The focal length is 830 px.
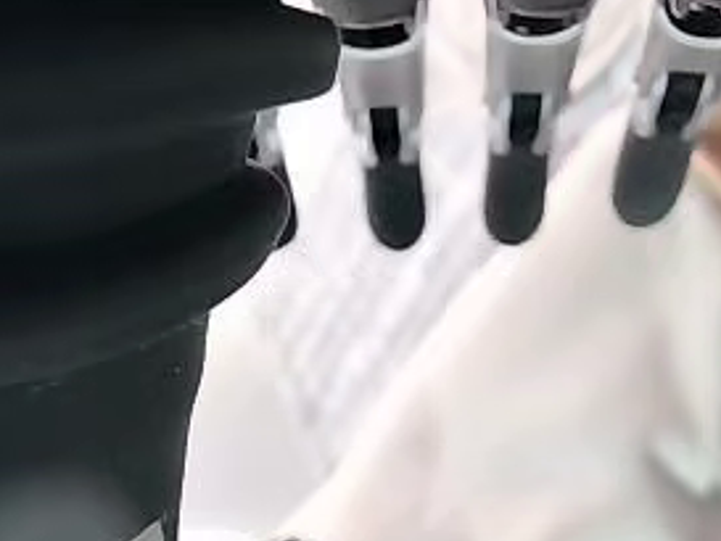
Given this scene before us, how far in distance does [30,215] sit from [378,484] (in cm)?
42.9

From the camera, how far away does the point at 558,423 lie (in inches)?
17.07

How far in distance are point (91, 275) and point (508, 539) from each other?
1.251 ft

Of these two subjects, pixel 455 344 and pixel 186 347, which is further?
pixel 455 344

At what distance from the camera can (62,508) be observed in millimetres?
60

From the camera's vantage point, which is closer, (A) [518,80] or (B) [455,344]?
(A) [518,80]

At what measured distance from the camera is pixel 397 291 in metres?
1.125

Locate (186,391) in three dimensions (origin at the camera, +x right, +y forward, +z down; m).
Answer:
(-0.014, 0.068, 0.010)

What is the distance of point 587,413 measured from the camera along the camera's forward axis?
0.433 m

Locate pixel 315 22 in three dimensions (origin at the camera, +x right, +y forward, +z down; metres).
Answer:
(-0.003, 0.071, -0.019)

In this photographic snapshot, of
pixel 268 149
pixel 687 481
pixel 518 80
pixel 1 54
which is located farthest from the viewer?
pixel 687 481

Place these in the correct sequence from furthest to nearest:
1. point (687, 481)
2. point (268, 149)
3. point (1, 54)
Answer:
point (687, 481) → point (268, 149) → point (1, 54)

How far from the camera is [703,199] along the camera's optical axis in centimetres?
51.2

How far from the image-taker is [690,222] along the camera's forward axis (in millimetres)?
503

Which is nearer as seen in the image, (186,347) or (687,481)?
(186,347)

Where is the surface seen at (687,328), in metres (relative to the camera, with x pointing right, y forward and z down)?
(0.185, 0.462, 0.032)

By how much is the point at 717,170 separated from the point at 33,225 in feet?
1.669

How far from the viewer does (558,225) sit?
1.722 feet

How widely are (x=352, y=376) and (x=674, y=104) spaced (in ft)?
3.461

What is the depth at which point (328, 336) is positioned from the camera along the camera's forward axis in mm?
1260

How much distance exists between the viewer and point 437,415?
18.54 inches

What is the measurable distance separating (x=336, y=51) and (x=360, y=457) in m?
0.443

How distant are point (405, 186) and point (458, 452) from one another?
30.5 centimetres
